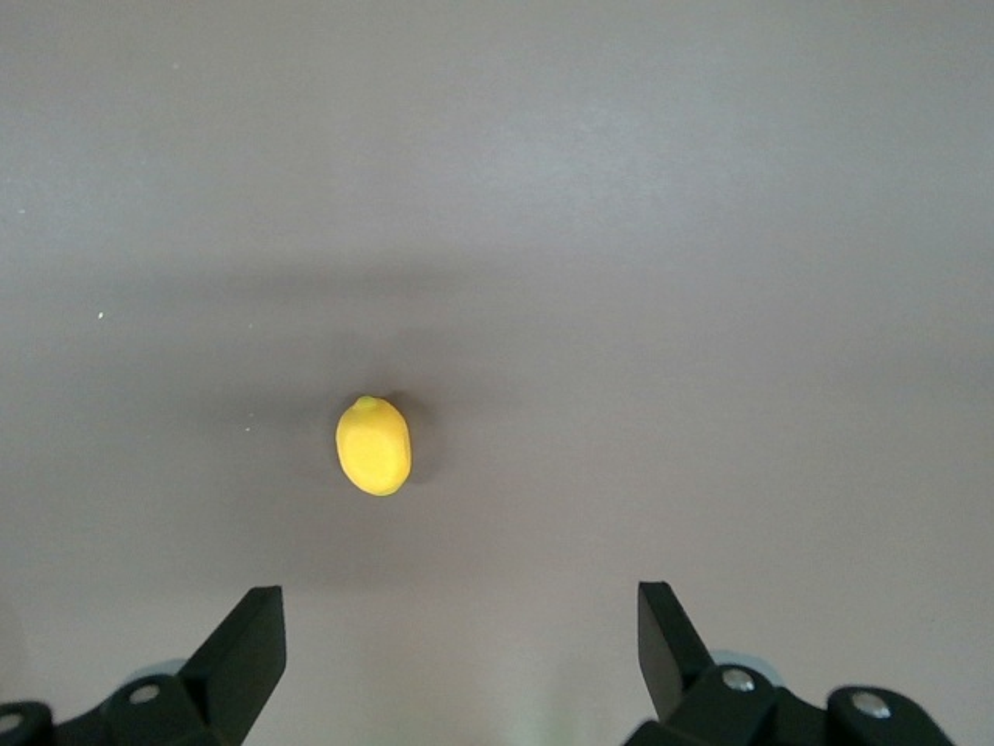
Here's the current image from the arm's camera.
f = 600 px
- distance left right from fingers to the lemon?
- 0.097 m to the left
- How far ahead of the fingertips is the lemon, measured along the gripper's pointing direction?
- 0.347 m
